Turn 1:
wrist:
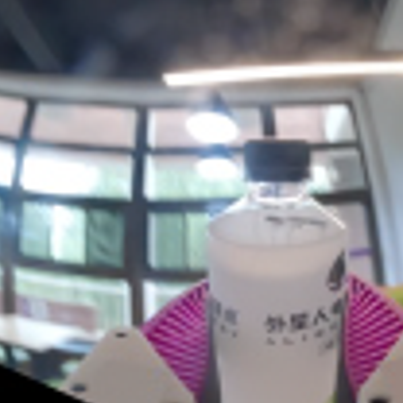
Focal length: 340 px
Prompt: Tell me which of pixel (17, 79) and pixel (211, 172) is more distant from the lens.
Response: Pixel (17, 79)

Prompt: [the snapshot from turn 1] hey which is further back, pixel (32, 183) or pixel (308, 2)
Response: Pixel (32, 183)

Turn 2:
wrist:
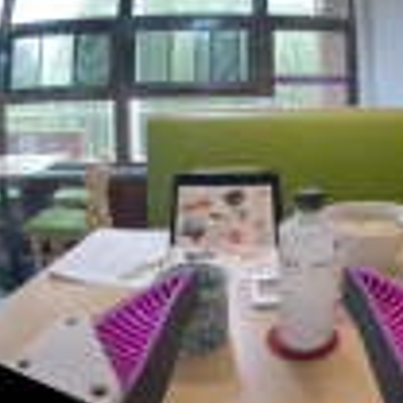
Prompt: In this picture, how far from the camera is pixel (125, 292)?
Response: Approximately 0.55 meters

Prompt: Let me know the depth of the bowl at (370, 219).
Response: Approximately 0.62 meters

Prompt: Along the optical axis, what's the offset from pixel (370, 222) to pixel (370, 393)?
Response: Approximately -0.33 meters

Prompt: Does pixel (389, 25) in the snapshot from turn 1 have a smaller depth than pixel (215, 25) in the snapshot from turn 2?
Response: Yes

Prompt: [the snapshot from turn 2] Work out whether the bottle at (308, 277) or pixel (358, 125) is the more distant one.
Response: Pixel (358, 125)

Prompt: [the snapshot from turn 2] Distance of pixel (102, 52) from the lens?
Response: Approximately 2.88 meters

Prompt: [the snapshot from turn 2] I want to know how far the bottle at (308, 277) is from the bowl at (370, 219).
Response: Approximately 0.38 meters

